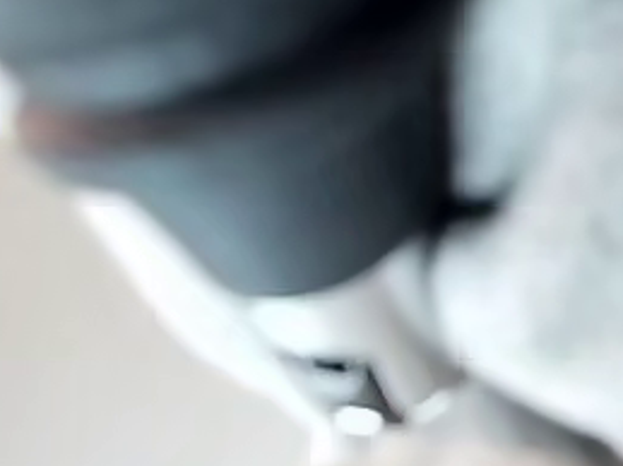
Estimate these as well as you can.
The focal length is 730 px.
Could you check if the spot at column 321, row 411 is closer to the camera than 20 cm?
yep

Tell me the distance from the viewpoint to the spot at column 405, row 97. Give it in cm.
6.7 cm

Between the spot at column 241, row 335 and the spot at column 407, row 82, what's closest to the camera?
the spot at column 407, row 82

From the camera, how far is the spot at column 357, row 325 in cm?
8.7 cm

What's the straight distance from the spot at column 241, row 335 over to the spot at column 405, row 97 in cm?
4.0 cm

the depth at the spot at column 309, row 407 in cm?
9.7 cm

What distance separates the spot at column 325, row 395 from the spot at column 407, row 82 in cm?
4.5 cm

